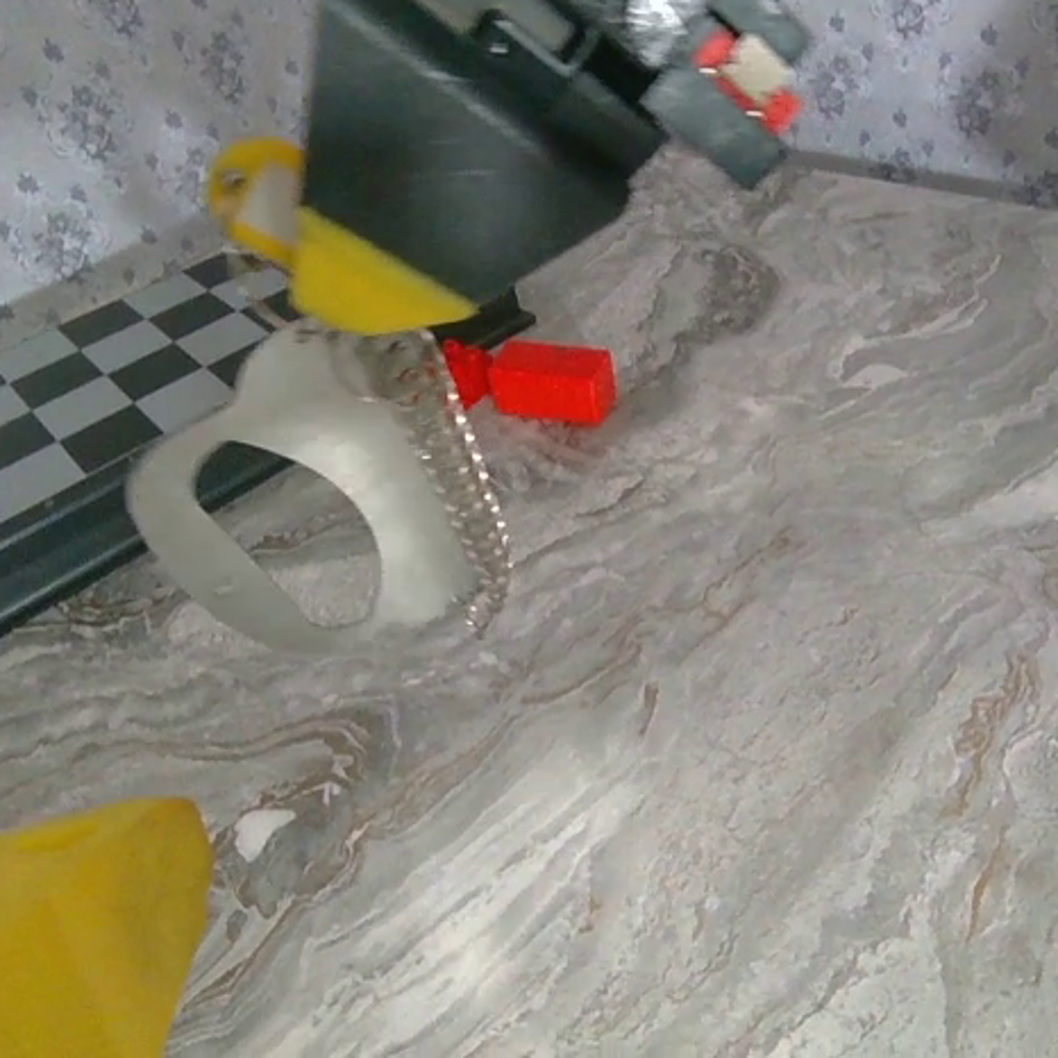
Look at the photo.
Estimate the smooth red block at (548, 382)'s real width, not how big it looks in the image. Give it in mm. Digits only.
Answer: 39
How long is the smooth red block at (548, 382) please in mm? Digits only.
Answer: 66
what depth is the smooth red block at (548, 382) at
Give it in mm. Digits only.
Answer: 461
